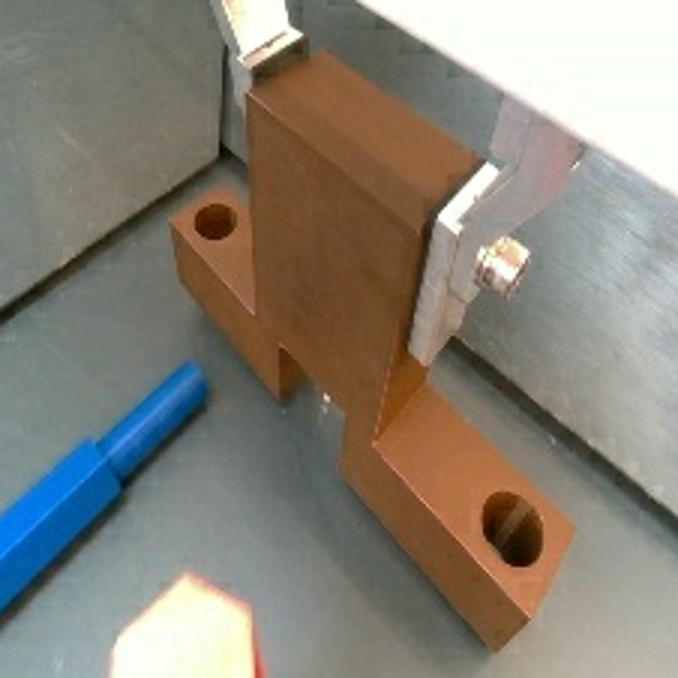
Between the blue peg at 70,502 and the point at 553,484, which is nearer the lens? The blue peg at 70,502.
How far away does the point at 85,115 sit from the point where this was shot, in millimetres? ~244 millimetres.
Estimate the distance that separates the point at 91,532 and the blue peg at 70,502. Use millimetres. ~18 millimetres.
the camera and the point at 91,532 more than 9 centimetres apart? Yes.
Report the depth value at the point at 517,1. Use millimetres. ~66 millimetres.
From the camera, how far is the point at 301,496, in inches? ~7.5 inches.
